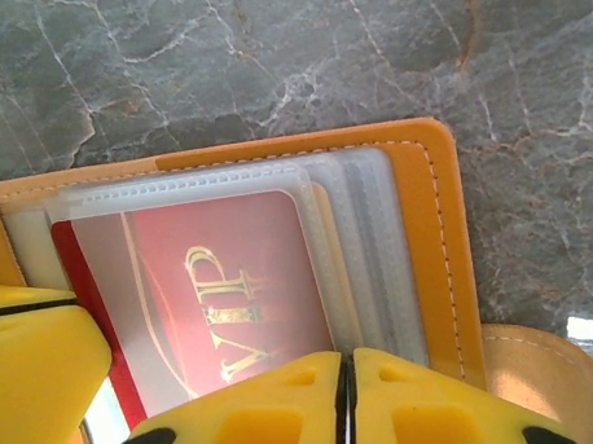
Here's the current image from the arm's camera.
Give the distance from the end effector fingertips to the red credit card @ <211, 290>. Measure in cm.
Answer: Estimated at 3 cm.
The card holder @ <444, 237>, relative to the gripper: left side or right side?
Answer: Confirmed: right.
